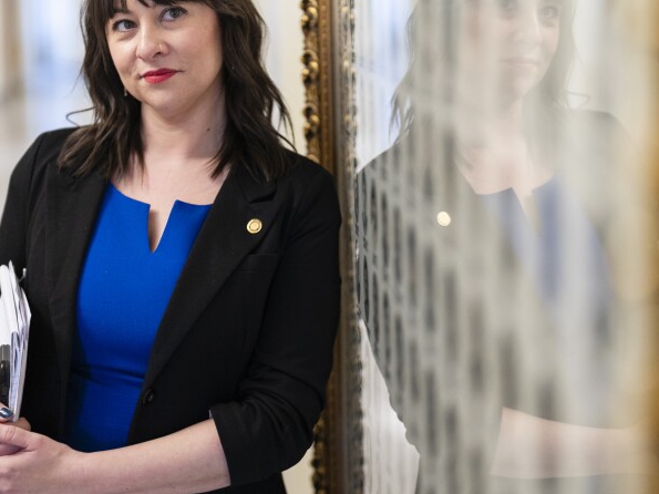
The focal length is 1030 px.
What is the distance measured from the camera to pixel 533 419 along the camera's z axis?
0.90m

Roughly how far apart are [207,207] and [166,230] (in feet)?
0.25

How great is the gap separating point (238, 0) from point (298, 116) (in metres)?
0.84

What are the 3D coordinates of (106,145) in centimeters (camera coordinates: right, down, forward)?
(-37, -17, 168)

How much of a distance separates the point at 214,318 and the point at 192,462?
21 centimetres

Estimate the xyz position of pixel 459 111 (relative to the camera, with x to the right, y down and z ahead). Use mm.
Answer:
(132, -139, 1067)

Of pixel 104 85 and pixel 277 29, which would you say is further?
pixel 277 29

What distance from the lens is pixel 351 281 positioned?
6.18 ft

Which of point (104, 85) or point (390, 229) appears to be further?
point (104, 85)

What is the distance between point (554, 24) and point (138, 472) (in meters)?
0.94

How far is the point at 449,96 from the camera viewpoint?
1.10 metres

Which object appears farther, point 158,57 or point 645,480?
point 158,57

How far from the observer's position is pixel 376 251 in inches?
61.4

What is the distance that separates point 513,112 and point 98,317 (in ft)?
2.78

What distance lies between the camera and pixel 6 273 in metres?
1.57

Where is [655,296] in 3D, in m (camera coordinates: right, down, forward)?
(0.22, 0.03, 0.71)

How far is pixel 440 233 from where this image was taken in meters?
1.14

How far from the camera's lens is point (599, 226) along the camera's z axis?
77 centimetres

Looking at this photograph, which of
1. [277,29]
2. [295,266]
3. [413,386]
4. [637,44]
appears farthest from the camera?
[277,29]

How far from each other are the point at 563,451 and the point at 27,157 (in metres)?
1.15

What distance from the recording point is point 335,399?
216 centimetres

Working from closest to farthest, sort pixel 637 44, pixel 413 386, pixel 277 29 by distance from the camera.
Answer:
pixel 637 44, pixel 413 386, pixel 277 29

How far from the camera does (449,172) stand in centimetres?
111
